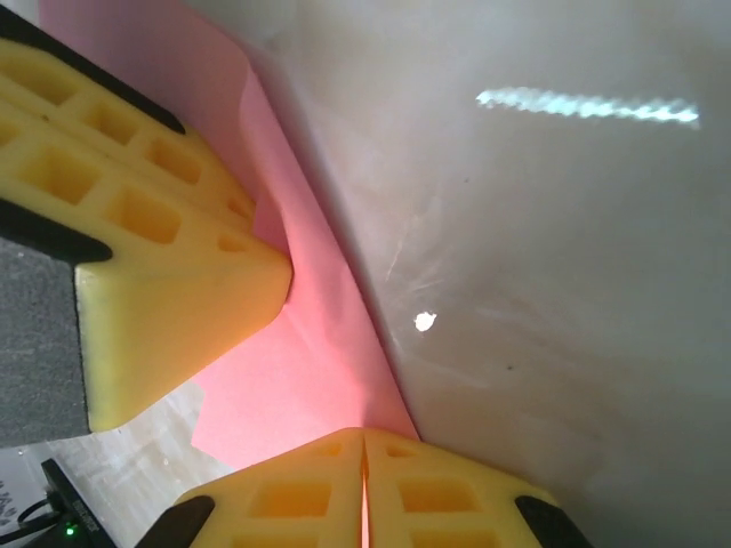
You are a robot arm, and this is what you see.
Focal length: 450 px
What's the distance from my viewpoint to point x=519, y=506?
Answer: 6.0 centimetres
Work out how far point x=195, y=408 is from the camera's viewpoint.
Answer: 14.9 centimetres
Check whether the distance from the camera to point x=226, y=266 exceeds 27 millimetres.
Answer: Yes
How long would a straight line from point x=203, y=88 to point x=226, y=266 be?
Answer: 4.1 centimetres
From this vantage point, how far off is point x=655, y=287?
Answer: 4.9 centimetres
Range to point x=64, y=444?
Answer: 35.8 centimetres
